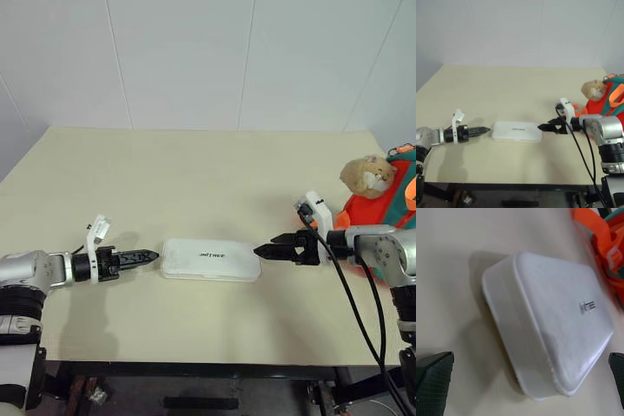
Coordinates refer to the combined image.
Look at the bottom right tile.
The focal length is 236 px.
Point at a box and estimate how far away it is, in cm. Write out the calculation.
Location: (551, 315)
Edge pixels: (528, 252), (580, 384)
Size in pixels = sqrt((580 - 528)^2 + (384 - 252)^2) = 142 px
Actual size: about 7.5 cm
Depth = focal length * actual size / size in pixels = 236 * 7.5 / 142 = 12.5 cm
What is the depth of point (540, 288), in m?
0.12
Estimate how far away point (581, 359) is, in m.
0.14
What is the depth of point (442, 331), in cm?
10.6
